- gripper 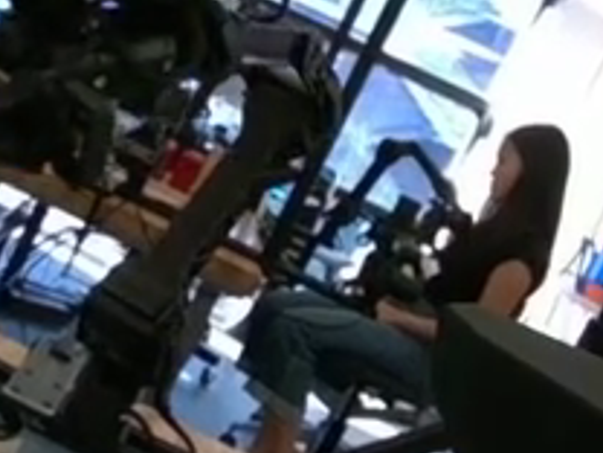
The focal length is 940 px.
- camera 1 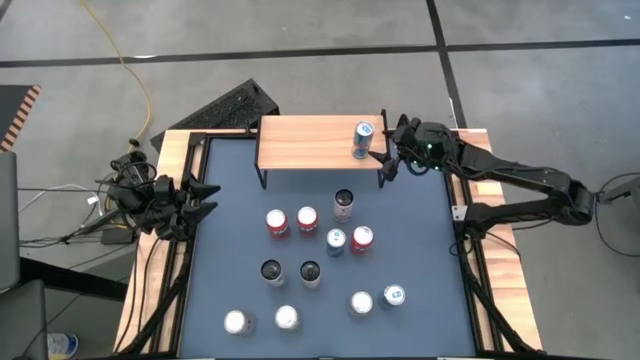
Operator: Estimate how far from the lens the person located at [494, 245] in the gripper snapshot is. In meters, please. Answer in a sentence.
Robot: It's roughly 2.7 m from the lens.
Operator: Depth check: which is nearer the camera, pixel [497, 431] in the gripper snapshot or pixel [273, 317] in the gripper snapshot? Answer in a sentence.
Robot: It looks like pixel [497, 431] in the gripper snapshot is nearer.
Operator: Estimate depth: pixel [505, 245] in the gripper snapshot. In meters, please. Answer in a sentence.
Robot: I'd say 2.7 m.
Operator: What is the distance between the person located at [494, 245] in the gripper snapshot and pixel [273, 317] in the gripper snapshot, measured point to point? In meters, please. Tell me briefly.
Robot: Roughly 0.6 m.
